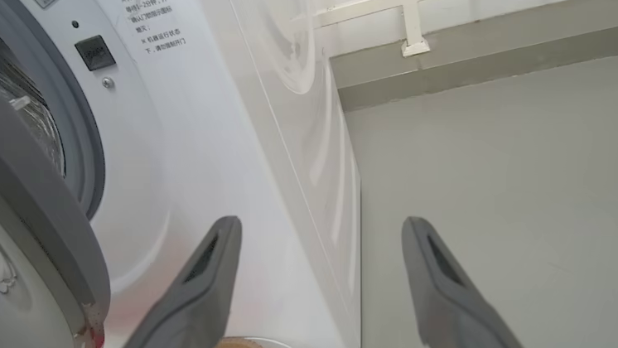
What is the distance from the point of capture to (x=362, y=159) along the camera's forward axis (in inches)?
36.32

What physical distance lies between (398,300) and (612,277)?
28.2 centimetres

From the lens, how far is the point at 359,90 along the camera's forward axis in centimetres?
107.7

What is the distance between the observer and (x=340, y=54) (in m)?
1.200

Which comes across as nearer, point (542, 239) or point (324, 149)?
point (324, 149)

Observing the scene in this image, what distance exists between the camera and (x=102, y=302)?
0.949 feet

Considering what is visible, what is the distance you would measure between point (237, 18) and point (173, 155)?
0.117 m

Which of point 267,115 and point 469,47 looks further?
point 469,47

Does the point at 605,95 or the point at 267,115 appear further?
the point at 605,95

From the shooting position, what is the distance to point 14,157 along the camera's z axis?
20.4cm

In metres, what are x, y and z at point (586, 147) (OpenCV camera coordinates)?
(0.510, -0.049, 0.735)

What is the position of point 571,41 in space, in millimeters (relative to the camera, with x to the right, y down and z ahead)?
(619, -312, 934)

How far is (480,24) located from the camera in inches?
44.15

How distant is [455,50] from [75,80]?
97.4 cm

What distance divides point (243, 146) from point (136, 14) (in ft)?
0.377

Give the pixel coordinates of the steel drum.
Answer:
[19,104]

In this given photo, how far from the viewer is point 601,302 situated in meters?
0.506

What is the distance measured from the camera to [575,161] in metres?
0.719
